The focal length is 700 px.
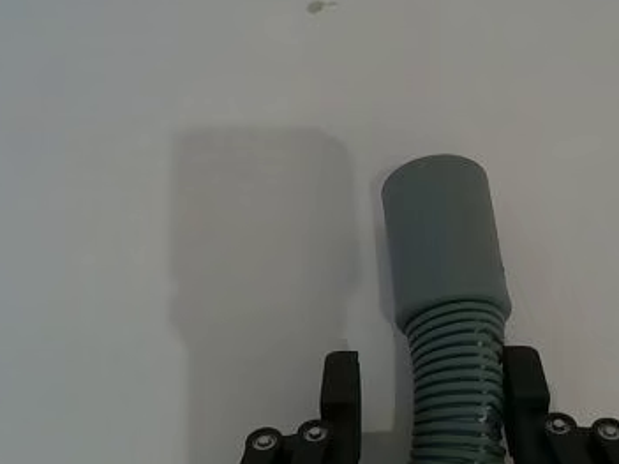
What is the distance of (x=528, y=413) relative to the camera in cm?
14.8

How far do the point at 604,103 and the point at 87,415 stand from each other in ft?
0.57

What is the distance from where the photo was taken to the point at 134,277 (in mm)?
195

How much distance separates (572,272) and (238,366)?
95 millimetres

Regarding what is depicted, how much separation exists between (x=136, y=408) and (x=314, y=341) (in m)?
0.05

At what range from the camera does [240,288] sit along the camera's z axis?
192 millimetres

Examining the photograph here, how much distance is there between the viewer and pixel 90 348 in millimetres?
187

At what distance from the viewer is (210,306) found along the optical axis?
191 millimetres

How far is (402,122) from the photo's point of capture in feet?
0.69

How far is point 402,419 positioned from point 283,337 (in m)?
0.04

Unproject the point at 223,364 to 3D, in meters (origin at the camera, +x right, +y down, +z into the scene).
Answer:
(-0.022, 0.035, 0.184)

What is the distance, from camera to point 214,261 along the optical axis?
19.6 cm

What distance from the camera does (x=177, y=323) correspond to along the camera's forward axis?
0.620 ft

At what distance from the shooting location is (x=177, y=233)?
0.20 m

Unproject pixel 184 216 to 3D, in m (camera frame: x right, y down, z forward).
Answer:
(-0.034, -0.004, 0.202)

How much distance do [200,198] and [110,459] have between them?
0.07 metres

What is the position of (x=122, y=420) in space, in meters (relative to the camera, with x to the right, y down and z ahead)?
(-0.047, 0.048, 0.179)
